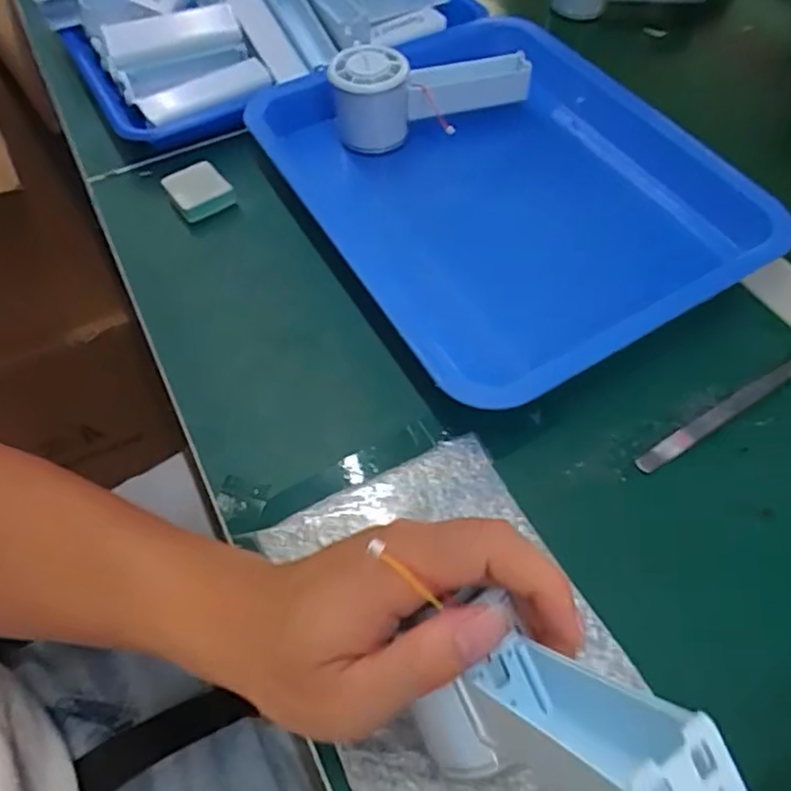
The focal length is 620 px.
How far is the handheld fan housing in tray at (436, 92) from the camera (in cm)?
47.2
